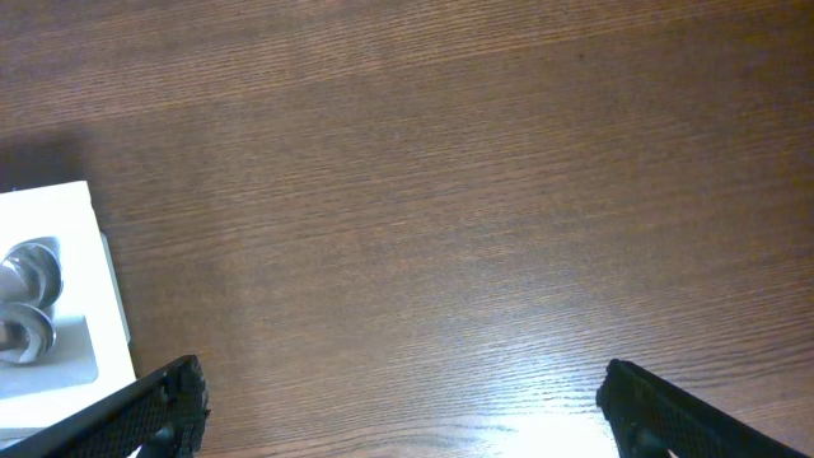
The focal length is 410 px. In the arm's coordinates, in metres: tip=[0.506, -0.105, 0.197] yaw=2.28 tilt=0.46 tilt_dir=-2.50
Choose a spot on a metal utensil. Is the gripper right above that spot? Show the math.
Metal utensil: at (27, 326)
Spot straight below the gripper: (396, 284)
Gap right in the picture ≈ -0.224 m
Gap up in the picture ≈ -0.021 m
Picture right, in the arm's axes = (cos(yaw), sin(yaw)) = (cos(2.28), sin(2.28)) = (-0.651, 0.759)
Picture up, in the arm's axes = (-sin(yaw), cos(yaw)) = (-0.759, -0.651)
Move = gap right × picture right + gap up × picture up = -0.224 × (-0.651, 0.759) + (-0.021) × (-0.759, -0.651) = (0.162, -0.156) m
Target = tip + move = (0.506, -0.105) + (0.162, -0.156) = (0.668, -0.261) m
Length of the move = √(0.162² + (-0.156)²) = 0.225 m
Lined up (within 0.02 m)? 0.225 ≥ 0.02, so no
